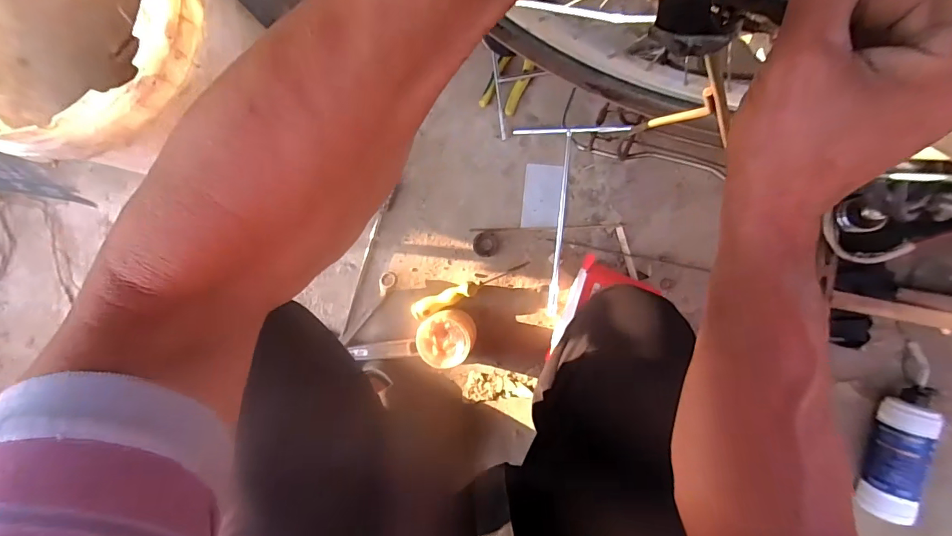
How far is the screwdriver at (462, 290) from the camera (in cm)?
71.4
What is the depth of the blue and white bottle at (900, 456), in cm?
59.8
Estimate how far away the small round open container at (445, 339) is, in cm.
70.4
